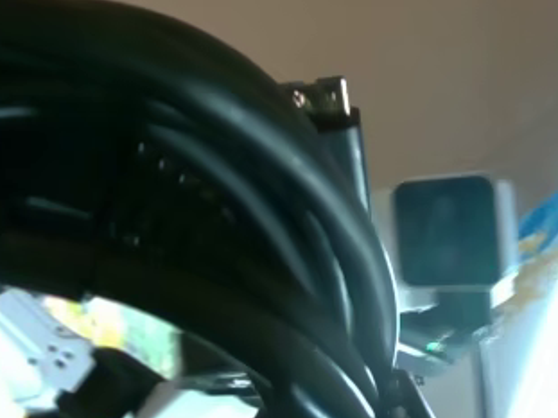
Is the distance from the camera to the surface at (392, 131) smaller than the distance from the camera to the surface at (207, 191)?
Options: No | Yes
No
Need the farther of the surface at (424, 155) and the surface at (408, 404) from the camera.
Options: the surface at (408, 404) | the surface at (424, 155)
the surface at (424, 155)
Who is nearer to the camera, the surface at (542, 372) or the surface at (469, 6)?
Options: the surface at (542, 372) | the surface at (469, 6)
the surface at (469, 6)
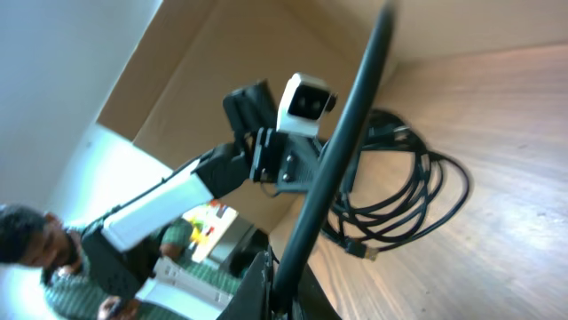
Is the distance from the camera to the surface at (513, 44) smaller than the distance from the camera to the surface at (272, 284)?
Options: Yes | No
No
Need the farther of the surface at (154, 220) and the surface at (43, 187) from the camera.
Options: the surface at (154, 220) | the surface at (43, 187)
the surface at (43, 187)
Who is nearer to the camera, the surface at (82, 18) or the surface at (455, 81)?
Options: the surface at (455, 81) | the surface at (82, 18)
the surface at (455, 81)
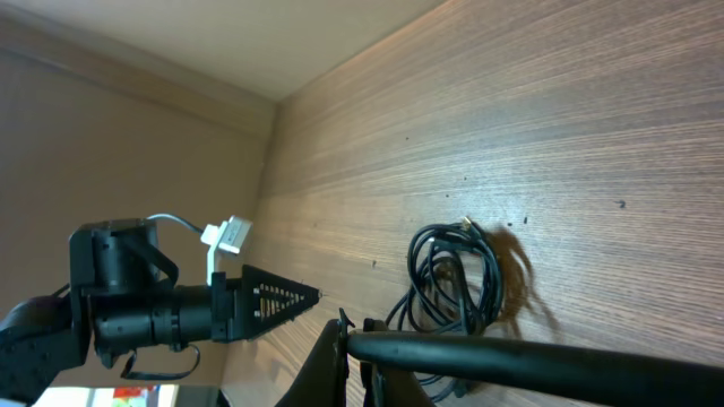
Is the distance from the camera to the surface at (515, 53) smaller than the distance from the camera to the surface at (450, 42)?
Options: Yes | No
Yes
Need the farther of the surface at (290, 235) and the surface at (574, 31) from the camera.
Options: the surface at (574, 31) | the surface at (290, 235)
the surface at (290, 235)
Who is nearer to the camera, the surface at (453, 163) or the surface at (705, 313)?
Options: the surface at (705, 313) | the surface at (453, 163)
the surface at (705, 313)
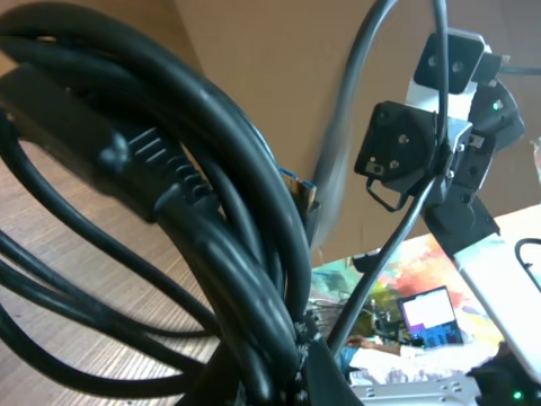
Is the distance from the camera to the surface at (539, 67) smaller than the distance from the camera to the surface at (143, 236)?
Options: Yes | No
No
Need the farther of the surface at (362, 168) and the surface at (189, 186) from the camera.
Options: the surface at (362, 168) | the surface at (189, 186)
the surface at (362, 168)
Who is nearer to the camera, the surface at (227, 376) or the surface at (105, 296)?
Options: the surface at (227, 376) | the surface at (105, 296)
the surface at (227, 376)
